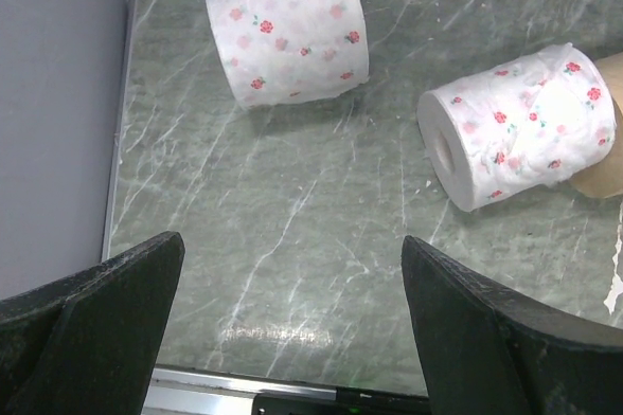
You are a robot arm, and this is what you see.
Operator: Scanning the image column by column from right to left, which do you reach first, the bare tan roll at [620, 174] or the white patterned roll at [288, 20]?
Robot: the bare tan roll
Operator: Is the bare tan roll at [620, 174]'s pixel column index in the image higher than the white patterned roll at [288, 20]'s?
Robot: yes
